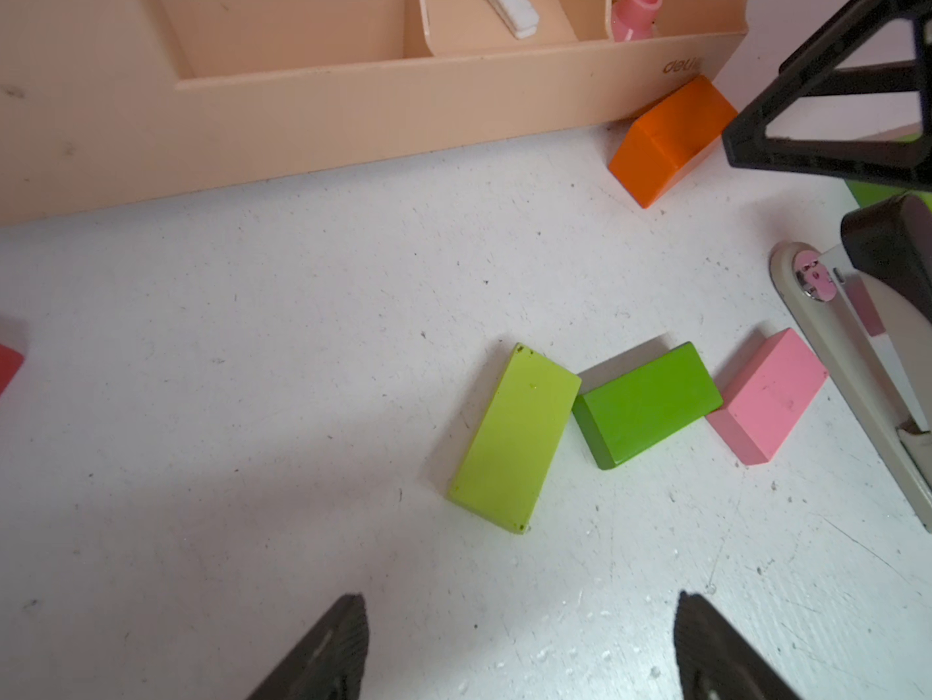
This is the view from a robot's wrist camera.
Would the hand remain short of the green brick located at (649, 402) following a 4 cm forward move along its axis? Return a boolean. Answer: True
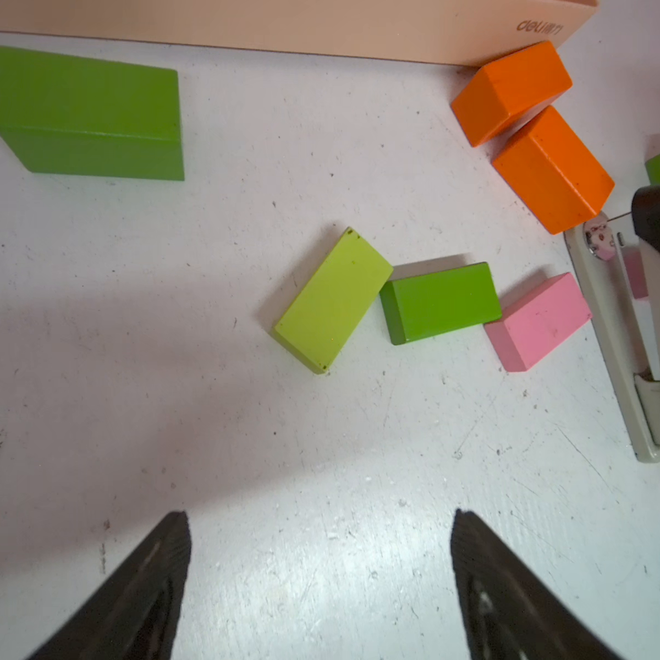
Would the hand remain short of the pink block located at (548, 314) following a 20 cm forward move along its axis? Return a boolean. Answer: False
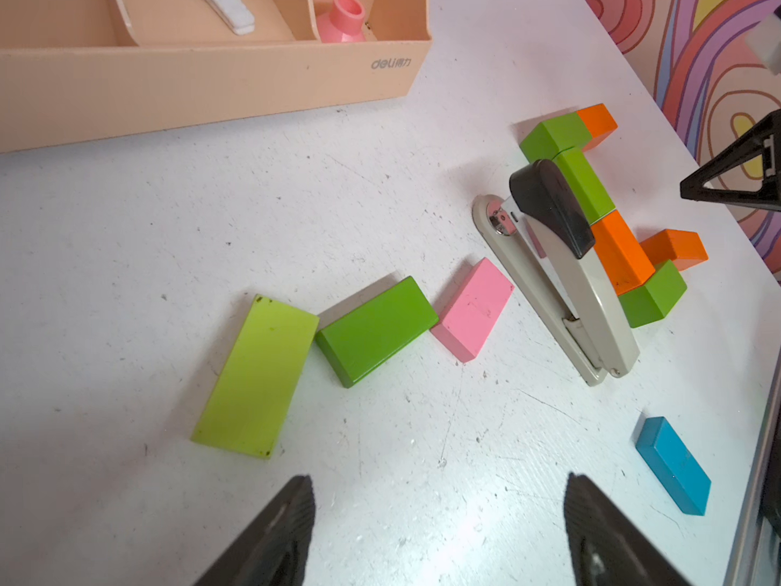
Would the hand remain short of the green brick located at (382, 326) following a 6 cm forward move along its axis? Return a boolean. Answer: True
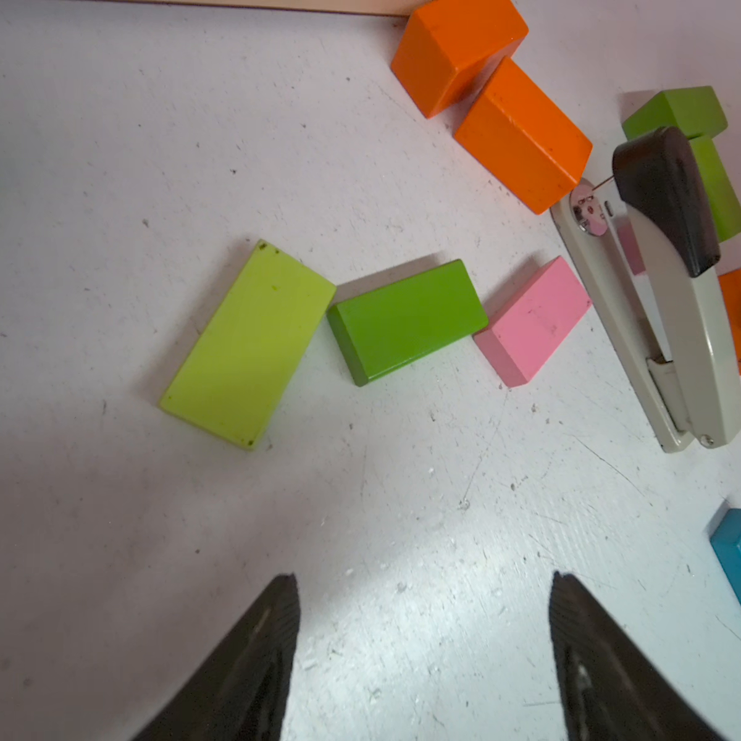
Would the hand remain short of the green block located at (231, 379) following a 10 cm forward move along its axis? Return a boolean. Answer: False
